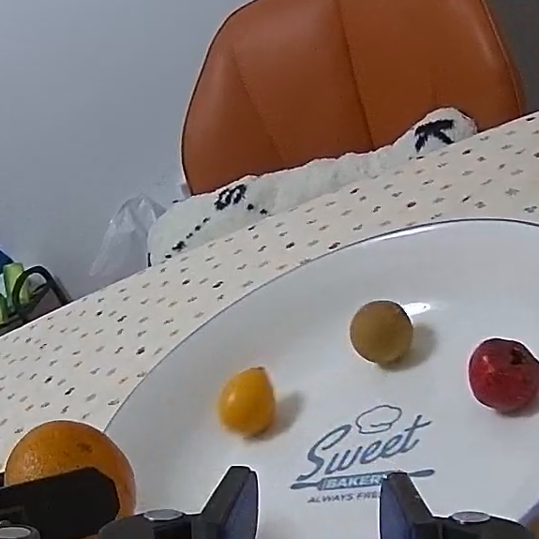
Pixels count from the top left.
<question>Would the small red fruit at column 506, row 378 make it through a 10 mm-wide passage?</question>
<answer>No.</answer>
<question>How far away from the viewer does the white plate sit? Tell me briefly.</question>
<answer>Estimated at 284 mm.</answer>
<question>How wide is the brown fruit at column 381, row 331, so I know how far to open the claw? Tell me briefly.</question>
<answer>Maybe 25 mm.</answer>
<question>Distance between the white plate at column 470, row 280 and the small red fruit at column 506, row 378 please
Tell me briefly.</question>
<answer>About 70 mm, straight-line.</answer>
